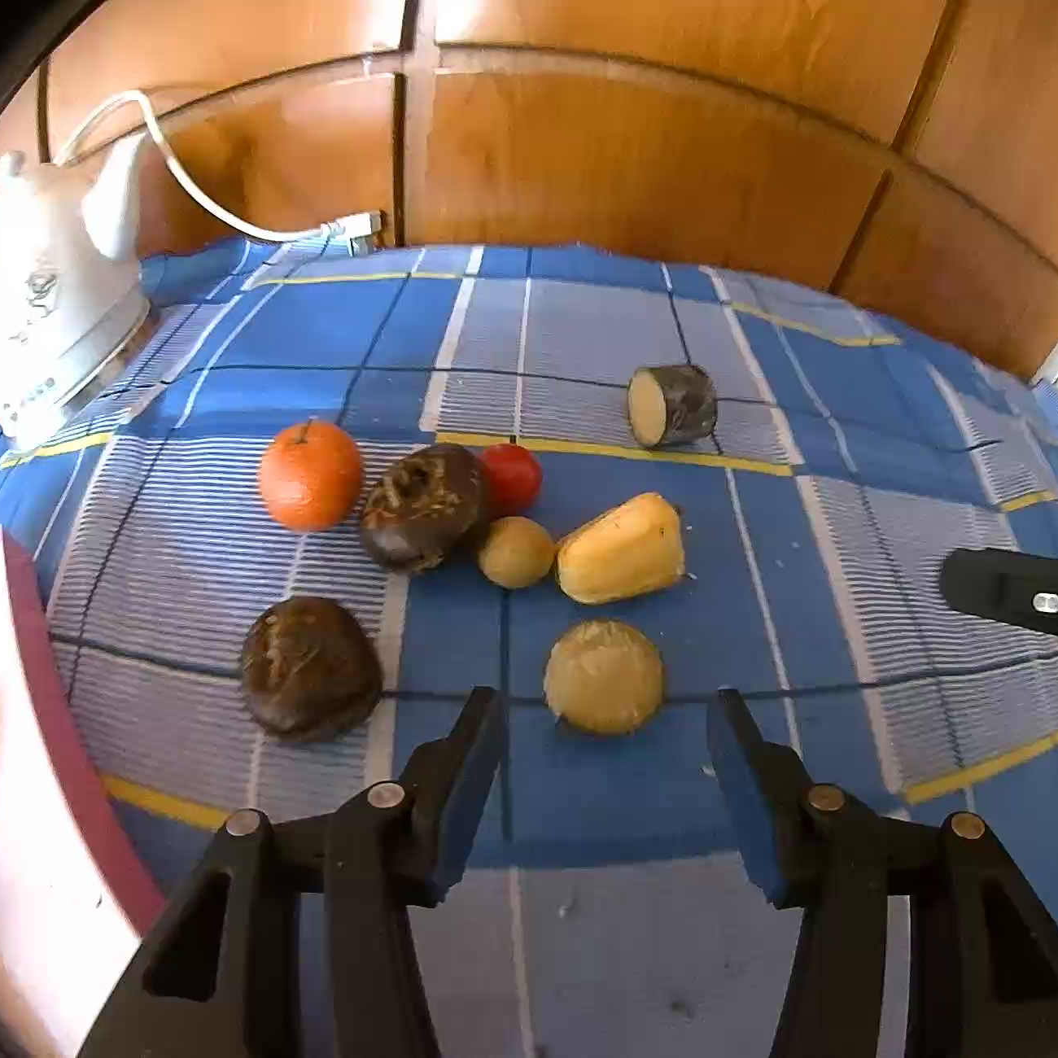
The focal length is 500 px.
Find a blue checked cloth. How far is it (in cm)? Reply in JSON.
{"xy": [771, 652], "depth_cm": 17.4}
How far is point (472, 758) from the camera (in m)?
0.082
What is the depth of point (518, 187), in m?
0.295
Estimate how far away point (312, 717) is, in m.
0.113
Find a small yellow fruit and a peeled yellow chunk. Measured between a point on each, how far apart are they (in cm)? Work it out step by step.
Small yellow fruit: pixel (516, 552), depth ~ 15.5 cm
Peeled yellow chunk: pixel (622, 548), depth ~ 15.6 cm
Difference across the image ~ 3.3 cm
Depth difference = 15.6 - 15.5 = 0.1 cm
Straight-line distance = sqrt(difference across the image**2 + depth difference**2) = sqrt(3.3**2 + 0.1**2) = 3.3 cm
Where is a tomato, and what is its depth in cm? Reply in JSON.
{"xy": [514, 477], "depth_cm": 17.1}
